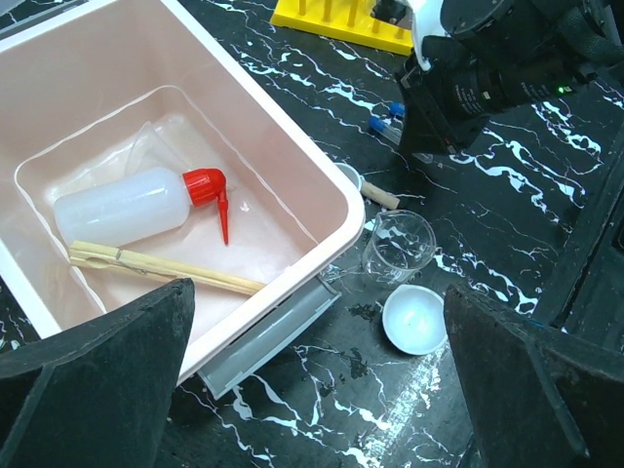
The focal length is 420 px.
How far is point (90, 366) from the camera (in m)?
0.084
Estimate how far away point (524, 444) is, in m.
0.090
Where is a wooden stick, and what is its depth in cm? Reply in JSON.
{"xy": [92, 255], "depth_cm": 35.5}
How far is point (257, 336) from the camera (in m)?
0.273
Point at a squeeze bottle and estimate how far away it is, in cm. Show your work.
Pixel: (111, 214)
Edges: (140, 173), (141, 238)
Size in pixels = √((141 − 140)² + (238 − 173)²) = 65 px
Physical size ≈ 6.0 cm
Distance from the camera = focal length × physical size / size in pixels = 420 × 6.0 / 65 = 38.8 cm
